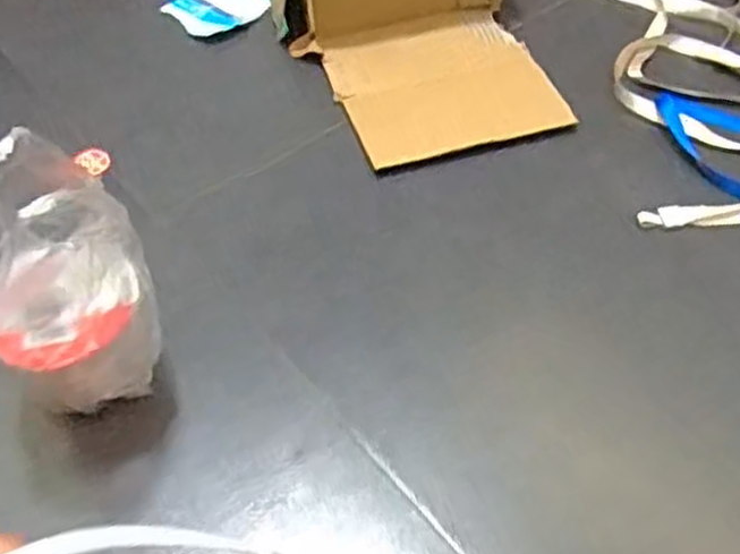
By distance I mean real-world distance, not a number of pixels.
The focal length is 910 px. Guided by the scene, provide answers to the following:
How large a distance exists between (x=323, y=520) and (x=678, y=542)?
0.219 metres

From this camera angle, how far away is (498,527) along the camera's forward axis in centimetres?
58.0

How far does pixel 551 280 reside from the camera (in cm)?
67.6

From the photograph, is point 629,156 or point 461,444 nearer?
point 461,444

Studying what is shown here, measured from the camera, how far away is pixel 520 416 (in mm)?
617

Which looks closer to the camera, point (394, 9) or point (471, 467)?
point (471, 467)

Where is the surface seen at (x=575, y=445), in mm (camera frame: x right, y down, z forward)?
(136, 110, 602)

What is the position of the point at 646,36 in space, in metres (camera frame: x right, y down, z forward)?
(0.270, -0.234, 0.852)

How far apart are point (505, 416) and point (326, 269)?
0.582 ft

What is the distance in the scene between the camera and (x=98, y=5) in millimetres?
927

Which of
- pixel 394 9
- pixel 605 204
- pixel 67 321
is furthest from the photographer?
pixel 394 9

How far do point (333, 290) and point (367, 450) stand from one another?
5.03 inches

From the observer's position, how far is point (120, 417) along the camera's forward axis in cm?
63.6

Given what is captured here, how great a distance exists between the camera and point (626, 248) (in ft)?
2.306

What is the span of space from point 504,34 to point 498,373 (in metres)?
0.379

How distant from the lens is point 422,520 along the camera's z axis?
585 mm

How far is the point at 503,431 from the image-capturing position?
61.3 centimetres

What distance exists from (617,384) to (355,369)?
7.17 inches

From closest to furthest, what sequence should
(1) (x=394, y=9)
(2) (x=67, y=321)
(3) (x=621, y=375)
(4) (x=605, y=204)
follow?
(2) (x=67, y=321) < (3) (x=621, y=375) < (4) (x=605, y=204) < (1) (x=394, y=9)

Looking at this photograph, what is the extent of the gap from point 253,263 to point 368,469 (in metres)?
0.187

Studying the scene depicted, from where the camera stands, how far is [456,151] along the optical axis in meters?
0.760

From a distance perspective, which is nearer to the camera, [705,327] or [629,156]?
[705,327]

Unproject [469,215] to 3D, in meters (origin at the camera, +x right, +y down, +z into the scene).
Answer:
(0.080, -0.049, 0.717)
